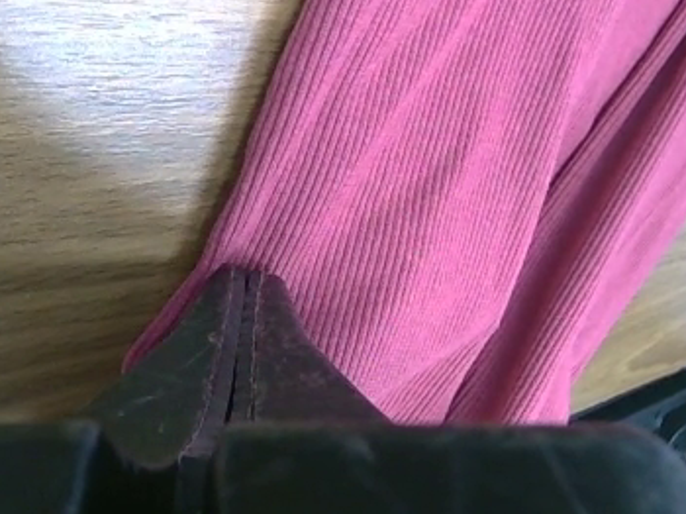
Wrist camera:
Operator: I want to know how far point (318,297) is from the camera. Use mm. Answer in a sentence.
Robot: Seen from the camera, point (318,297) lies at a depth of 154 millimetres.
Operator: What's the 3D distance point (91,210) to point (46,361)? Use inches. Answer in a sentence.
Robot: The Euclidean distance from point (91,210) to point (46,361) measures 1.2 inches.
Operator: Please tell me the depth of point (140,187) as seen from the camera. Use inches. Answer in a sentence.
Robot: The distance between the lens and point (140,187) is 5.0 inches.
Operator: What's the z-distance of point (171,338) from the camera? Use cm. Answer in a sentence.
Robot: Measured from the camera, point (171,338) is 10.5 centimetres away.
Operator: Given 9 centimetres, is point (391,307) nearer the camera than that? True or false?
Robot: False
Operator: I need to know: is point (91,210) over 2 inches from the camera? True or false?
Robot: True
